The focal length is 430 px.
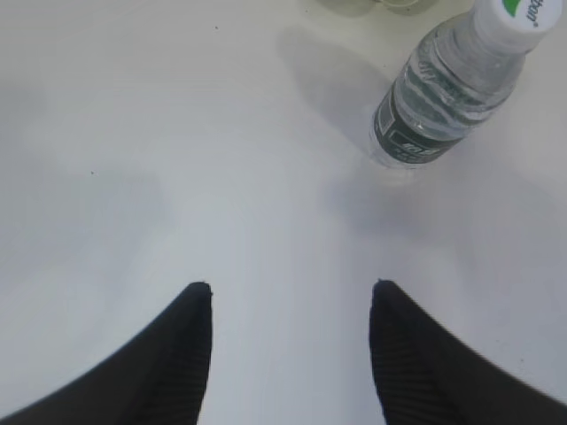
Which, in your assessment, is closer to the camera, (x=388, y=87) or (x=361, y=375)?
(x=361, y=375)

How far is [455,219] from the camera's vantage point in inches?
13.35

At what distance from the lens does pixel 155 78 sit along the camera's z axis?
350mm

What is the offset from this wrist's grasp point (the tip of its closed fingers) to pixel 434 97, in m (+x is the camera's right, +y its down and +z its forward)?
(0.080, -0.087, 0.118)

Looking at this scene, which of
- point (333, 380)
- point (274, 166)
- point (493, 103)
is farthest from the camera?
point (274, 166)

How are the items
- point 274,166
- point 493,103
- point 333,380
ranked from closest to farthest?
point 493,103 < point 333,380 < point 274,166

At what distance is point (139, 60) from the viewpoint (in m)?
0.352

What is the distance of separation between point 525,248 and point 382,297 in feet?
0.926

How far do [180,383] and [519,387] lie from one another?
6.3cm

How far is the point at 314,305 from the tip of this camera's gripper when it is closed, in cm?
20.6

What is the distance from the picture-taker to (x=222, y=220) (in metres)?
0.329

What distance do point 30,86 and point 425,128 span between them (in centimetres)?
29.8

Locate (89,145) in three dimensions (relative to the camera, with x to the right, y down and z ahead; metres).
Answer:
(-0.149, -0.041, 0.336)

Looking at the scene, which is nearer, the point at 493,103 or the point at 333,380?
the point at 493,103

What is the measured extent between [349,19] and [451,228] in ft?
0.630

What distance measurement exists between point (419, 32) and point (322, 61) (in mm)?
88

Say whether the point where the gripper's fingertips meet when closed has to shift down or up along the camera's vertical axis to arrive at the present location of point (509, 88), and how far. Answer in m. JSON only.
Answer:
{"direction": "up", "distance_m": 0.089}

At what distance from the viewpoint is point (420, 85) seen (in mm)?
242

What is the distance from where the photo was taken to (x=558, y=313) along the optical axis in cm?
32.8

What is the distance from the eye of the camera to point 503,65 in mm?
205

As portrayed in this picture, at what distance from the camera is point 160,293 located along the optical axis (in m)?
0.316

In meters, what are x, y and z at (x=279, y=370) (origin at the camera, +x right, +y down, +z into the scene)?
(-0.003, 0.122, 0.309)

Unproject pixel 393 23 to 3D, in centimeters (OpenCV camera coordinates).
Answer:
(9.3, -14.8, 37.2)

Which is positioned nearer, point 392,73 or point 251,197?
point 251,197

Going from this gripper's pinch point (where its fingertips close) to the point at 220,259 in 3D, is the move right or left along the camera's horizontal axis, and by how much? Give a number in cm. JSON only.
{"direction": "left", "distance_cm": 5.0}

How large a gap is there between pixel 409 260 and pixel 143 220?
20.2cm

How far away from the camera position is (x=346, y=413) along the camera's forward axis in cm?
30.6
